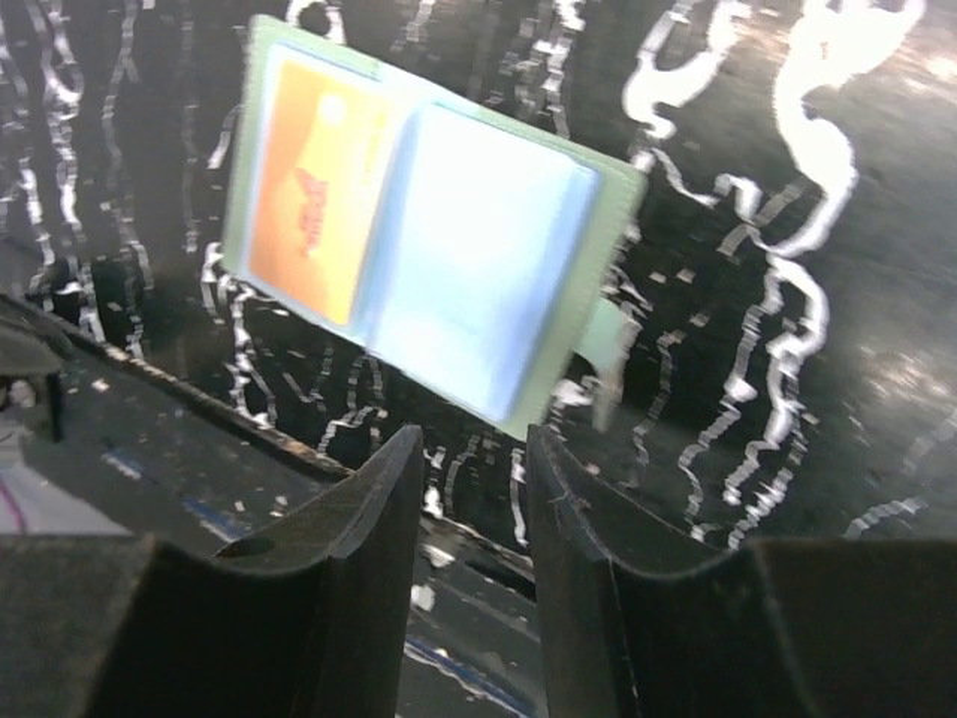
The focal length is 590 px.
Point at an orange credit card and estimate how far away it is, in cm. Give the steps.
Pixel: (331, 135)
Opposite edges: (285, 294), (341, 77)
Size in pixels = √((341 - 285)² + (294 - 77)²) = 224 px
True size ≈ 8.7 cm
Depth = focal length · true size / size in pixels = 590 · 8.7 / 224 = 22.9 cm
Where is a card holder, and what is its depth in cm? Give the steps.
Pixel: (437, 231)
Opposite edges: (375, 354), (478, 107)
Size in pixels = √((478 - 375)² + (354 - 107)²) = 268 px
True size ≈ 9.8 cm
Depth = focal length · true size / size in pixels = 590 · 9.8 / 268 = 21.6 cm
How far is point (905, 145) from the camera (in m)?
0.146
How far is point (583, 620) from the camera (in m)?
0.074
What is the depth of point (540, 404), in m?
0.216
